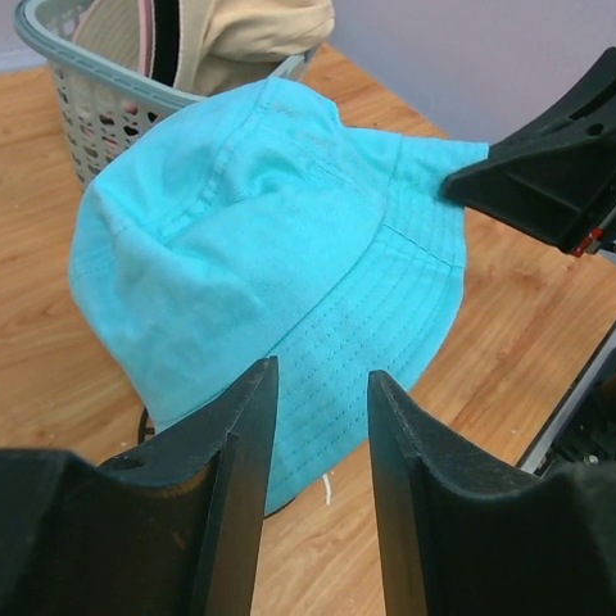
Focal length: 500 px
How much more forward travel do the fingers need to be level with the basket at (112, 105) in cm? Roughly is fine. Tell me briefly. Roughly 29 cm.
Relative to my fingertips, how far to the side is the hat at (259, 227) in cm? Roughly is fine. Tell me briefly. About 3 cm left, I think.
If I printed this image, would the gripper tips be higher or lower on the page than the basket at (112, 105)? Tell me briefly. The gripper tips are lower in the image.
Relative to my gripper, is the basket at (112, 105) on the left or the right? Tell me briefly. I'm going with left.
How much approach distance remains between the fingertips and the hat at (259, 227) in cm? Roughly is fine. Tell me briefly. About 8 cm, forward only.
